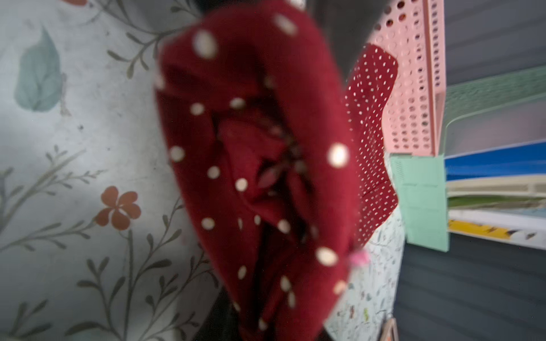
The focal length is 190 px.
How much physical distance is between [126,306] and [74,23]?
12.2cm

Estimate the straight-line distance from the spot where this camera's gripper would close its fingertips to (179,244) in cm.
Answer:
5.4

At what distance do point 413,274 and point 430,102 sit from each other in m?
0.437

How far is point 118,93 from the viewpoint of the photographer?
0.091 m

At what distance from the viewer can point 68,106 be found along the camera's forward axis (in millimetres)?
79

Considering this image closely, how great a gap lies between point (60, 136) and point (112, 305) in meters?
0.074

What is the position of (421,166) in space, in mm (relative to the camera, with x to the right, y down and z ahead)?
(344, -3, 423)

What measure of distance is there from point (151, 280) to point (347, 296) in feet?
0.944

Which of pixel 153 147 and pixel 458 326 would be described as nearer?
pixel 153 147

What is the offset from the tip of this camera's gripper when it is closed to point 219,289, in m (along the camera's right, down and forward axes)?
(-0.032, 0.026, 0.035)

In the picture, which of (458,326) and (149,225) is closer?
(149,225)

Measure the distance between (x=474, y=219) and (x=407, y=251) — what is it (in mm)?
187

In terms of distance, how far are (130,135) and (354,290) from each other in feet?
1.172

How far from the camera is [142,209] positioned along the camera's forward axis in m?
0.099

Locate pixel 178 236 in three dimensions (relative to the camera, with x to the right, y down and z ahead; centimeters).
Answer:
(-5.1, 3.7, 11.1)

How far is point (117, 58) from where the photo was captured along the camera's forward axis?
91 millimetres

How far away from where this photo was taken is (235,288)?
65 millimetres

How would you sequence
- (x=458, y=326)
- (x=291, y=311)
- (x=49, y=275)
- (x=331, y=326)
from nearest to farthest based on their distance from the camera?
(x=291, y=311) → (x=49, y=275) → (x=331, y=326) → (x=458, y=326)

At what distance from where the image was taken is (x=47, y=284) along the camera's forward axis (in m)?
0.076

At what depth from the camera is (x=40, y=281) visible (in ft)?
0.244

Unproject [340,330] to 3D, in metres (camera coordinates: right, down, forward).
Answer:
(0.106, 0.215, 0.271)

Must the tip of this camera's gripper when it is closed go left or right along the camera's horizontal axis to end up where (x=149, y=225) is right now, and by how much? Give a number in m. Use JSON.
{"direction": "left", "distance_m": 0.062}

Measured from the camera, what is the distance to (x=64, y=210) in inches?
3.10

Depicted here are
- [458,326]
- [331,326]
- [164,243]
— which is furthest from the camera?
[458,326]

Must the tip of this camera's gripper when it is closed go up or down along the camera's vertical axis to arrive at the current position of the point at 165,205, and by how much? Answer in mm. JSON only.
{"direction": "up", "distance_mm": 31}

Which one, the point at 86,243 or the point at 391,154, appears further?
the point at 391,154

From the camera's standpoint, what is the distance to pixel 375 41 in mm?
311
